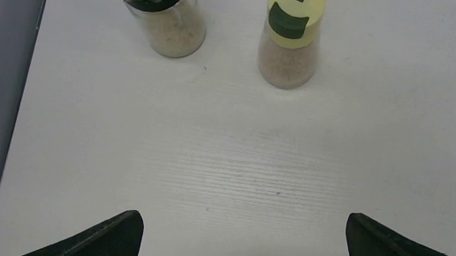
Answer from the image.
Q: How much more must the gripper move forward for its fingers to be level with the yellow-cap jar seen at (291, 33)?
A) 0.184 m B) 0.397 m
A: A
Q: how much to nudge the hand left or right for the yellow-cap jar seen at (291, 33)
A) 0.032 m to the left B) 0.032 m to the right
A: B
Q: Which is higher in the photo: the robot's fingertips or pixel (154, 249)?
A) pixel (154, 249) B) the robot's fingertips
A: B
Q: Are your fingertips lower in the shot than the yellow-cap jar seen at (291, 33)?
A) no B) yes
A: B
